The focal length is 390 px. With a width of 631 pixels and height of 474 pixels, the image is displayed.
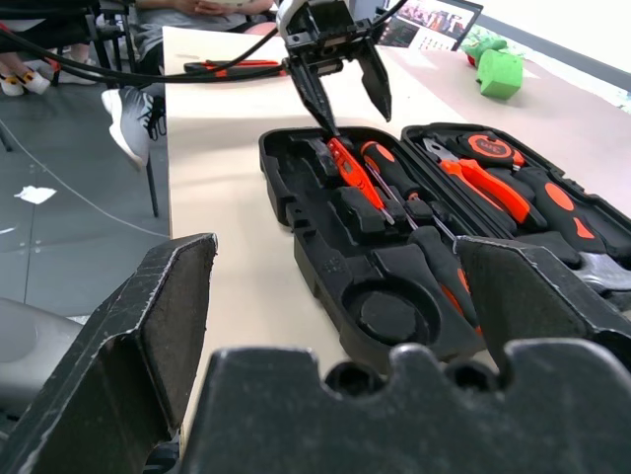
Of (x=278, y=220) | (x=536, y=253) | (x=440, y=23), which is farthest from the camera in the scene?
(x=440, y=23)

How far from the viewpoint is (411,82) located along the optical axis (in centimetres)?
61.7

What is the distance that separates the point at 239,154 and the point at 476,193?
21.4 cm

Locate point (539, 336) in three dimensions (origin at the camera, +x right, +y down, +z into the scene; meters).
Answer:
(0.040, 0.018, 0.067)

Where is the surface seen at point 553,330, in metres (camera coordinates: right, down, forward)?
(0.040, 0.016, 0.064)

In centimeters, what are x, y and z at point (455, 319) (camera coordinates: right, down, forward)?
(8.3, 4.9, 22.6)

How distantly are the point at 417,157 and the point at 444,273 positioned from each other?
0.486ft

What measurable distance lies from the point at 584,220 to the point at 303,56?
27.4 cm

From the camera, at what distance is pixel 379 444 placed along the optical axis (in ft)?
0.130

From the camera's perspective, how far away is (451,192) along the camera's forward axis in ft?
1.065

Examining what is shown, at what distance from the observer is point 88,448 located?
5.4 cm

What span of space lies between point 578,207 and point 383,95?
200 millimetres

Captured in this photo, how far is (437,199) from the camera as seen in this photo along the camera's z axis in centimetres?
32.6

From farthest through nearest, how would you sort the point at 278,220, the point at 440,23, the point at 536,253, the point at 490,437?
the point at 440,23 → the point at 278,220 → the point at 536,253 → the point at 490,437

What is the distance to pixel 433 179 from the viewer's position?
0.337m

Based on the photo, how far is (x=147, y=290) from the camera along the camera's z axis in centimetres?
6.4

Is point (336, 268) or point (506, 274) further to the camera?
point (336, 268)

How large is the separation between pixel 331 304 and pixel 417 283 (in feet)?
0.189

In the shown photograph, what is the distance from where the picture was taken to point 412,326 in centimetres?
22.4

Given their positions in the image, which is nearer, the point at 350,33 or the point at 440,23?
the point at 350,33

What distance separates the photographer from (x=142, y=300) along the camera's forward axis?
0.062 m

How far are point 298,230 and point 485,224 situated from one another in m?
0.146

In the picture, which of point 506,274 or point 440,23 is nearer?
point 506,274
